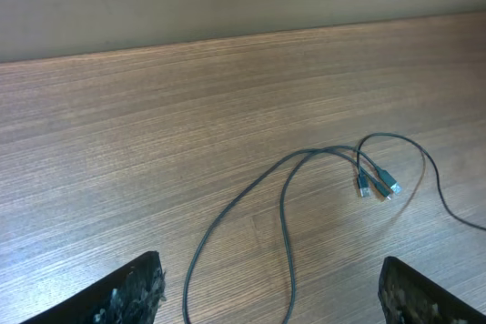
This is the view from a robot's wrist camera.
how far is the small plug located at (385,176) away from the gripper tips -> It measures 15.4 in.
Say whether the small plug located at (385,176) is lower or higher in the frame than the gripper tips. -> In the frame, the small plug located at (385,176) appears higher than the gripper tips.
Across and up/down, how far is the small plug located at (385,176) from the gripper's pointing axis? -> Go 6.6 in to the right and 5.6 in down.
